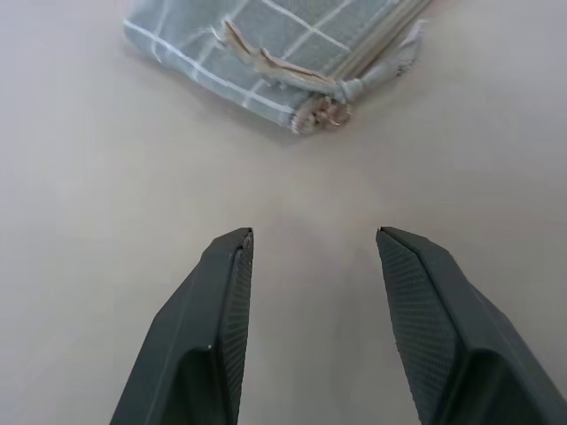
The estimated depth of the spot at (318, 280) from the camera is 93 mm.
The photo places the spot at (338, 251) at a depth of 99 mm.
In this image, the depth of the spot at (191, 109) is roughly 150 mm.
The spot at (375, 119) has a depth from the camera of 131 mm.
